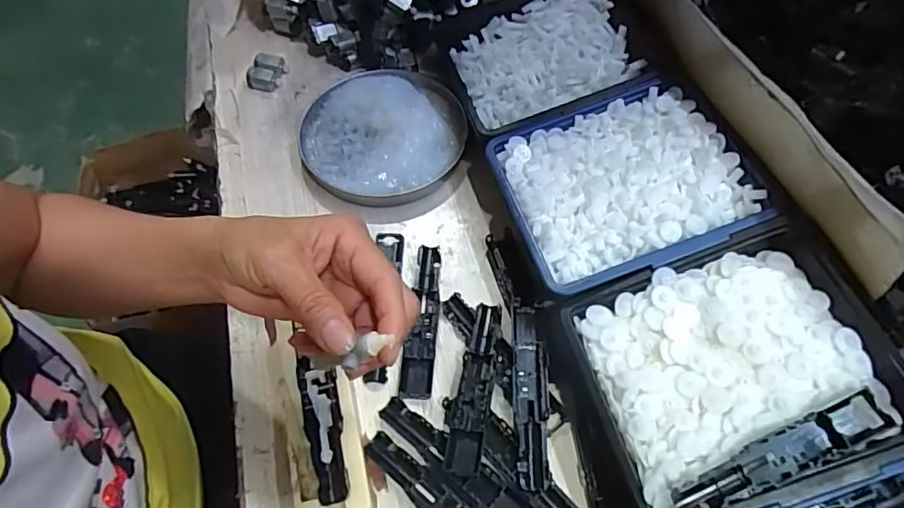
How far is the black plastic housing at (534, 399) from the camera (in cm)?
37.2
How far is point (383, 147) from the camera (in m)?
0.480
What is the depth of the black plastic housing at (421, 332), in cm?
41.1
